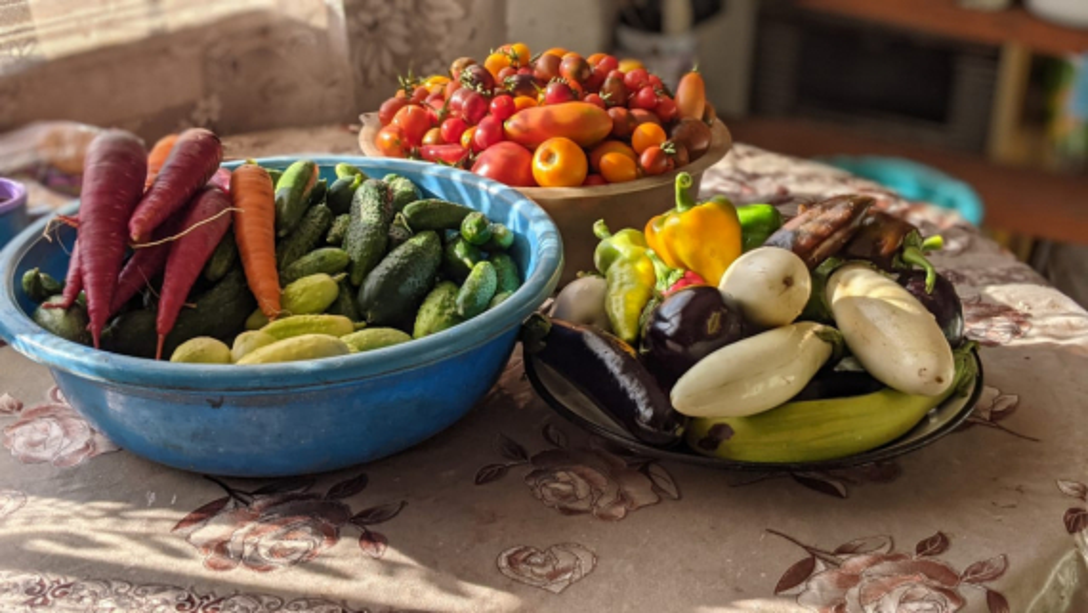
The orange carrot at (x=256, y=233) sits 1.33 m from the camera.
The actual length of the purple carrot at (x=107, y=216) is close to 0.17 m.
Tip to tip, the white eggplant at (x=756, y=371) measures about 0.13 m.
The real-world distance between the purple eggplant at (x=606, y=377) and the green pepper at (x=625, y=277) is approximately 0.12 m.
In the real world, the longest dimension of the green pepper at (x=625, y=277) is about 0.09 m.
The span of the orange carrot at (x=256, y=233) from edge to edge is 0.03 m.
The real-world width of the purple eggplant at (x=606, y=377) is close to 0.05 m.
